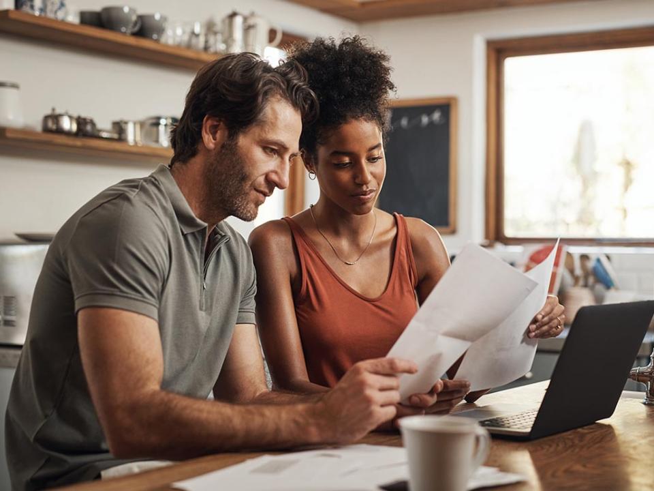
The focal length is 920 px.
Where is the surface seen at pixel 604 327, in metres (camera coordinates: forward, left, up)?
(1.53, -0.46, -0.14)

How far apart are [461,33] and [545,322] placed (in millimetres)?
3786

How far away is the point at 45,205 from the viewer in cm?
373

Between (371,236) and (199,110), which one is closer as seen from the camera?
(199,110)

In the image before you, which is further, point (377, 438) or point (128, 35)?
point (128, 35)

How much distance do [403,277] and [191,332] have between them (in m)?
0.60

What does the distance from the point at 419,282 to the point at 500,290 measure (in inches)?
27.5

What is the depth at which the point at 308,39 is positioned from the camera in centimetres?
516

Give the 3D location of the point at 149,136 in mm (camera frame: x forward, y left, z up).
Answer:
(3957, 764, 471)

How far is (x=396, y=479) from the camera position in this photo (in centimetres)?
112

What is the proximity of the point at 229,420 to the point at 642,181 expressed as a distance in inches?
163

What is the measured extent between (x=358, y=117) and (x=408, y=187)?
3537 mm

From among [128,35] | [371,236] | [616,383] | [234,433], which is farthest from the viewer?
[128,35]

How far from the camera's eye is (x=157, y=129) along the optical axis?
3.95m

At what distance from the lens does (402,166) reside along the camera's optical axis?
5.44 m

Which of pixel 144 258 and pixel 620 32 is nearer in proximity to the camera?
pixel 144 258

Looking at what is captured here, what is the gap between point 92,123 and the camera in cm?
367

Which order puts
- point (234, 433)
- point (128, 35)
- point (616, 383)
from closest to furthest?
1. point (234, 433)
2. point (616, 383)
3. point (128, 35)

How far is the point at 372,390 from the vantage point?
1317 mm

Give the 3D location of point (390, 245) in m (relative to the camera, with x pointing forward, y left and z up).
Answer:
(2.07, -0.14, 0.00)

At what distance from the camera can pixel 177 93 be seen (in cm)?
437

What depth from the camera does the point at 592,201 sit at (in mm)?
5090

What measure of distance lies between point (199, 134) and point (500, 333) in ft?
2.19
